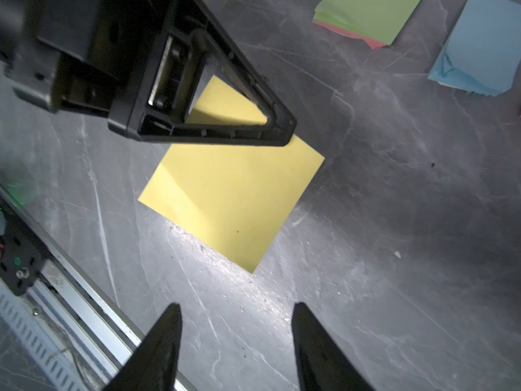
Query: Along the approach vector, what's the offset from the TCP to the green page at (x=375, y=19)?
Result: Roughly 0.177 metres ahead of the tips.
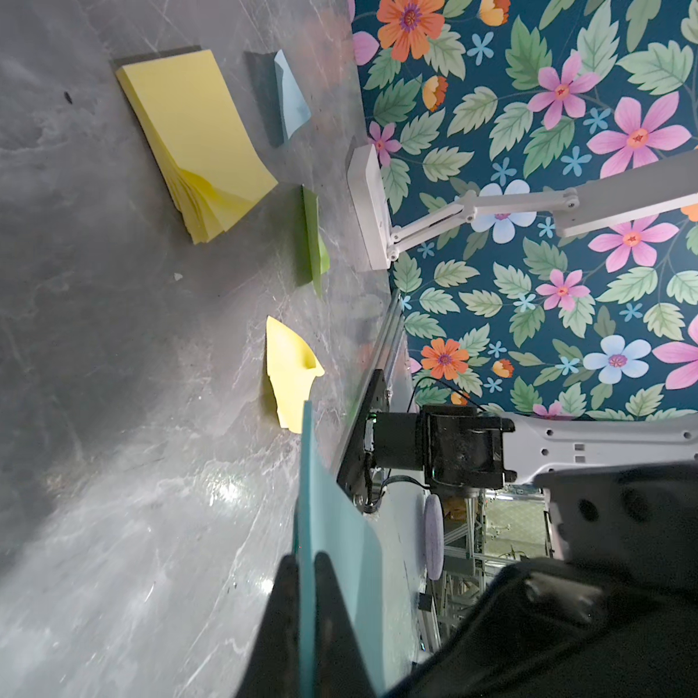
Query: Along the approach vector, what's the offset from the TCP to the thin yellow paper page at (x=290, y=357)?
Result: Roughly 0.205 metres ahead of the tips.
